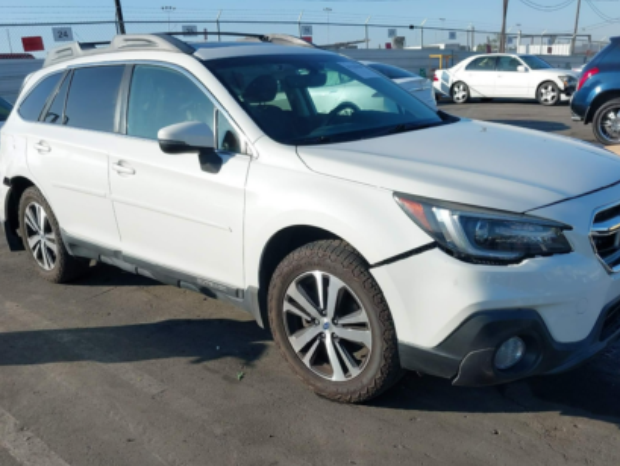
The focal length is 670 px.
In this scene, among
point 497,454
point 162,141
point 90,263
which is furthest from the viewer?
point 90,263

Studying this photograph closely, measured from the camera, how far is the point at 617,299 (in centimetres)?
288

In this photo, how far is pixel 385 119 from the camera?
4.01 metres

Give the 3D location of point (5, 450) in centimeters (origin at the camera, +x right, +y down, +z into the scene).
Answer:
(-142, 101, 309)

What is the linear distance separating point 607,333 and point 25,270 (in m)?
4.84

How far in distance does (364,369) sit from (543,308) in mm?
880

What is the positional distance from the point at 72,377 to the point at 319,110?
2079 mm

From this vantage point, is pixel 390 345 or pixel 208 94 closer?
pixel 390 345

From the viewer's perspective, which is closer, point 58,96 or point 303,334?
point 303,334

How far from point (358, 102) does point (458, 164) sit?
3.85 ft

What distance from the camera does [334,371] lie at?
3.26 m

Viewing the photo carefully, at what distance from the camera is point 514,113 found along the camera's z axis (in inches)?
655

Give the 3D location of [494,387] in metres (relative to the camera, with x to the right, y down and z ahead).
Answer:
(0.95, 0.80, 3.41)

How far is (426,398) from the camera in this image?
3324 mm

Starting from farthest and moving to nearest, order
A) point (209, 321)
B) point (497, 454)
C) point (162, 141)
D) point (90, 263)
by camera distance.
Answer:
point (90, 263) > point (209, 321) > point (162, 141) > point (497, 454)

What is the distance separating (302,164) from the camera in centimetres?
324

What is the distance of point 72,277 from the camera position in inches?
207

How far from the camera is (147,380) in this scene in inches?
145

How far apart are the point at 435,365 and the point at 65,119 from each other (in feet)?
10.8

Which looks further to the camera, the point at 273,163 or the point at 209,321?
the point at 209,321

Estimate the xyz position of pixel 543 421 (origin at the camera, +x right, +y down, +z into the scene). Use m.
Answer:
(1.09, 0.88, 3.07)

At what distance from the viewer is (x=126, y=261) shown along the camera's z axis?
14.3 ft

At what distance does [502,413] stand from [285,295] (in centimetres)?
119
